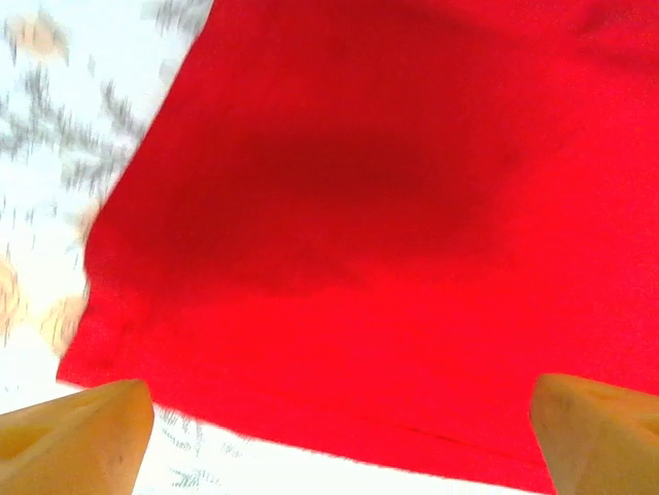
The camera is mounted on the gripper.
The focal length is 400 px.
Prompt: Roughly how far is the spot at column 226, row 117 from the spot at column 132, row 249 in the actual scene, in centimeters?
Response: 5.8 centimeters.

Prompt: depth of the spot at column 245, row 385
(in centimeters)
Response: 15.5 centimeters.

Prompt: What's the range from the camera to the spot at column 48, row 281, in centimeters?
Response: 14.4 centimeters.

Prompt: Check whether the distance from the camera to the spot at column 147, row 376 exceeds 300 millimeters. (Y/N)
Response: N.

